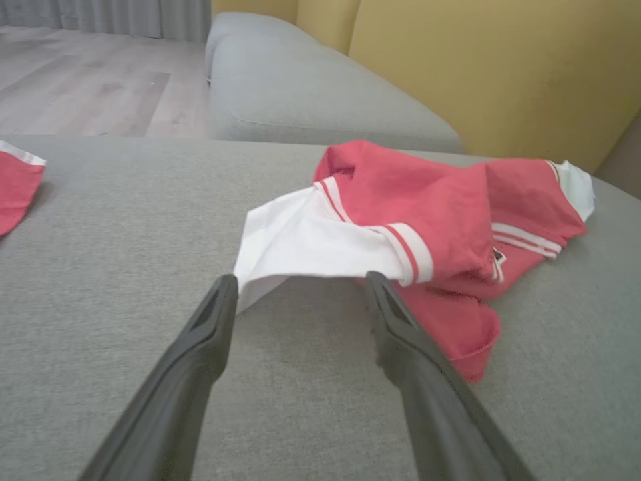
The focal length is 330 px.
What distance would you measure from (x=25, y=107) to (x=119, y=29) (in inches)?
90.12

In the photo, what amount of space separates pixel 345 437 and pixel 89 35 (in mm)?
3814

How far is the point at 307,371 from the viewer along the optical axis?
180mm

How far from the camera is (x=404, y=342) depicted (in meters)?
0.078

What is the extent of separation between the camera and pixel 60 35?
8.475 ft

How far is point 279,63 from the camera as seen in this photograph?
0.932m

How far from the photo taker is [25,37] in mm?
2399

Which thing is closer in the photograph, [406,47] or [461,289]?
[461,289]

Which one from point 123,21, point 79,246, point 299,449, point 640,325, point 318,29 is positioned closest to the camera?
point 299,449

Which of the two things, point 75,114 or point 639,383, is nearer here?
point 639,383

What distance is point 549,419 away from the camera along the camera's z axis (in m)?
0.192

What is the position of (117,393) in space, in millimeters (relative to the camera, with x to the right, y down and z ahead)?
(-100, 76, 150)

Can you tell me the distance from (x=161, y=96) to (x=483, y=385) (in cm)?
196.0

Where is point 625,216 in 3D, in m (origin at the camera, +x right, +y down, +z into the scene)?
(0.407, -0.032, 0.446)

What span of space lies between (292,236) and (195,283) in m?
0.073

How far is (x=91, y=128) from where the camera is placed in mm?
1243

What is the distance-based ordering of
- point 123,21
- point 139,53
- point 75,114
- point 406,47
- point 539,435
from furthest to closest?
point 123,21 > point 139,53 > point 75,114 > point 406,47 > point 539,435

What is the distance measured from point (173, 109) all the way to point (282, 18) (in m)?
1.483

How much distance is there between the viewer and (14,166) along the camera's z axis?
0.784 ft

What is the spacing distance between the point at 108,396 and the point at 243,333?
0.243ft

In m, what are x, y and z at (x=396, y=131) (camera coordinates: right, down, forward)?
(0.160, -0.230, 0.710)

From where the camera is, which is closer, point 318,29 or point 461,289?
point 461,289

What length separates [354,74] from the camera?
0.994 metres
